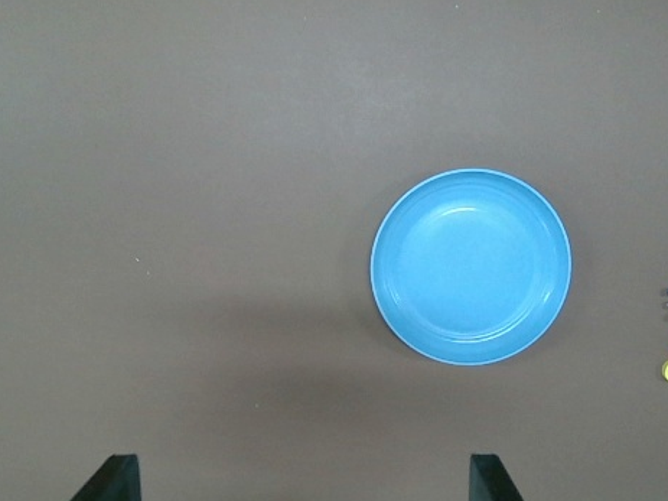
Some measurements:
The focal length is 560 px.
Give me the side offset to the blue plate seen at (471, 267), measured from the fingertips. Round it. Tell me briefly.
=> 6in to the right.
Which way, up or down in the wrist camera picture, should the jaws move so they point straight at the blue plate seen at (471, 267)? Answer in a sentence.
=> Head up to aim at the blue plate seen at (471, 267).
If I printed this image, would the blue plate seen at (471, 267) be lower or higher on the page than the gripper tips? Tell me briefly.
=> In the image, the blue plate seen at (471, 267) appears higher than the gripper tips.
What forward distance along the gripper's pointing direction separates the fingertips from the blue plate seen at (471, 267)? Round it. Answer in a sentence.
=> The blue plate seen at (471, 267) is 16in ahead.
